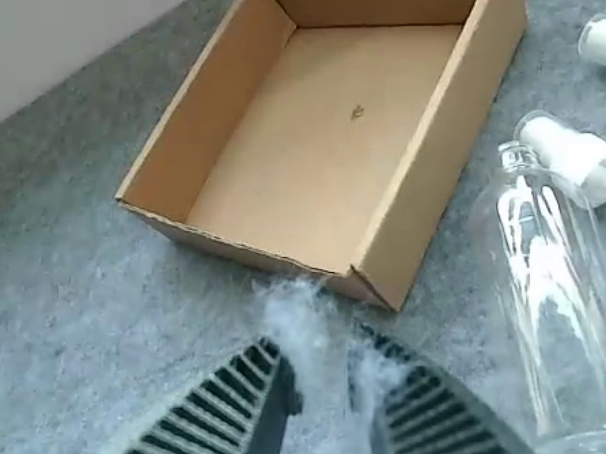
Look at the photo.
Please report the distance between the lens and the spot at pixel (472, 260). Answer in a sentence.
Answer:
That's 233 millimeters.
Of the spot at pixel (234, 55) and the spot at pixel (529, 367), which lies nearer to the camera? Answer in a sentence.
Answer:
That would be the spot at pixel (529, 367).
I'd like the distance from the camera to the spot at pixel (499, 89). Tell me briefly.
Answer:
Estimated at 263 millimeters.
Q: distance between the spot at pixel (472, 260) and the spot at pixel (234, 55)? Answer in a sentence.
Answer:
I get 180 millimeters.
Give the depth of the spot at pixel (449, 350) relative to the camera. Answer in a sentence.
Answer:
That's 221 millimeters.
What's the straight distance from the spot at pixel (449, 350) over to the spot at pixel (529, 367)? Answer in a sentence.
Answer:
I'd say 29 millimeters.
